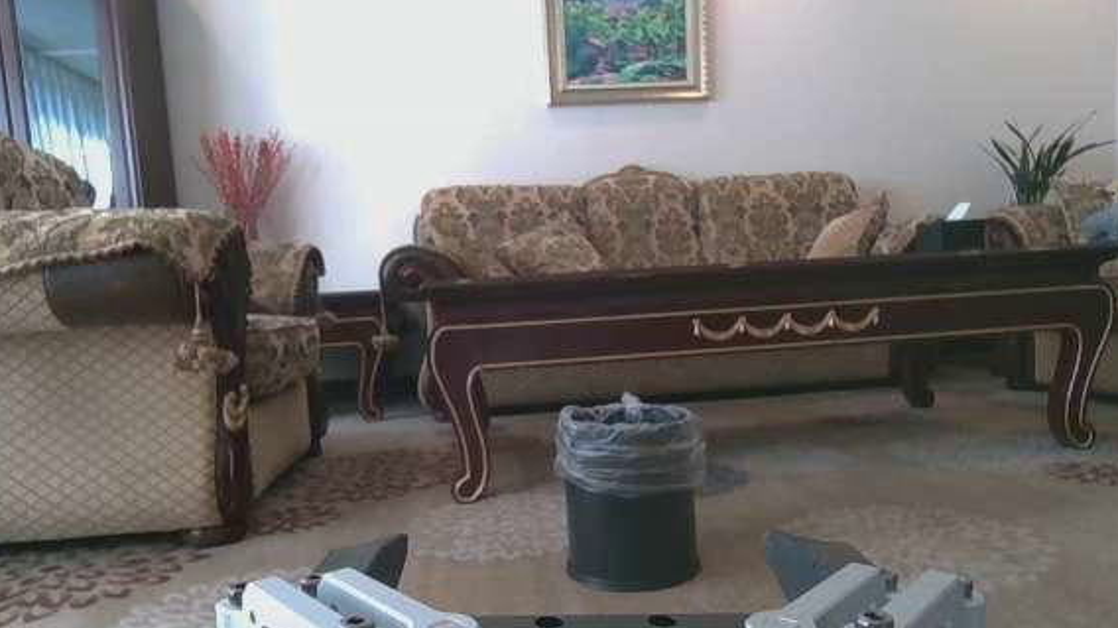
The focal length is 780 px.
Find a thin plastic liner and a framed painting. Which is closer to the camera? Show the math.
Thin plastic liner: pixel (630, 447), depth ≈ 118.4 cm
Framed painting: pixel (626, 26), depth ≈ 371.0 cm
Comparison: 118.4 < 371.0
Answer: thin plastic liner
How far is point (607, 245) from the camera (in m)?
3.506
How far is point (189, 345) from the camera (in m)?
1.366
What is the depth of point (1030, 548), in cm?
127.5
